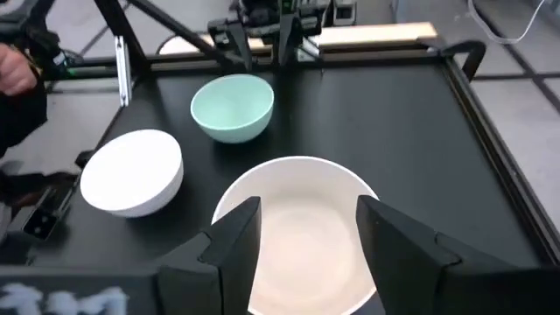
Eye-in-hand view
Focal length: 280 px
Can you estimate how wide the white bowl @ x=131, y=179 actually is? 15.2 cm
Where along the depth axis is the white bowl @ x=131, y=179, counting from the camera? 47.8 cm
